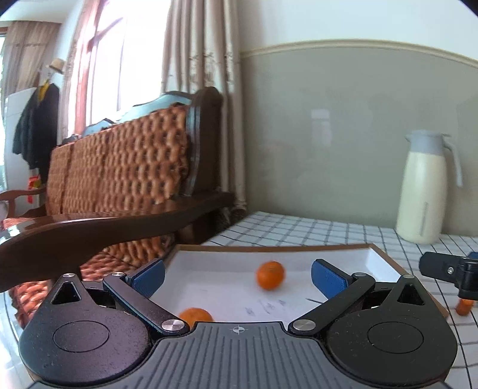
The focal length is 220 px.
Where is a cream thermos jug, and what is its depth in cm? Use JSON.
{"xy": [424, 187], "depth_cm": 37.7}
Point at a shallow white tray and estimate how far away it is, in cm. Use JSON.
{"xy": [214, 280], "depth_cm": 32.5}
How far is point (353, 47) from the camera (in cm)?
48.1
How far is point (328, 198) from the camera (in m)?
0.628
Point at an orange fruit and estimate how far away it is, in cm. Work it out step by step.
Location: (271, 273)
Endpoints: (259, 285), (281, 264)
Apparent span = sqrt((281 - 259)^2 + (285 - 264)^2) = 30 px
Real span: about 4.2 cm
Depth = focal length * real span / apparent span = 220 * 4.2 / 30 = 30.8 cm
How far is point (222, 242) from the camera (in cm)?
47.4
